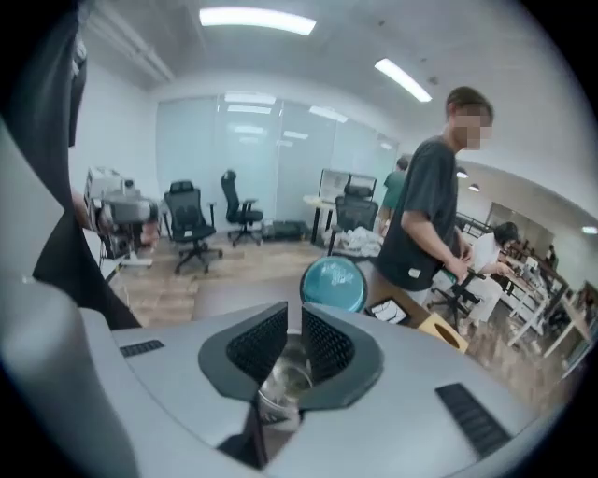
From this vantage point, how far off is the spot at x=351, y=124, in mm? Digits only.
2422
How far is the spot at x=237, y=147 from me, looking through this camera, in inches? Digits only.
81.9
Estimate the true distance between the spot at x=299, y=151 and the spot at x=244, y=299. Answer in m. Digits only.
2.695
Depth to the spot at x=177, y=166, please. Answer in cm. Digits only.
186.9
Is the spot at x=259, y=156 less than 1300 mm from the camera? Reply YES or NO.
NO
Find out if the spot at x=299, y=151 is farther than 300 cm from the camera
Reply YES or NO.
NO
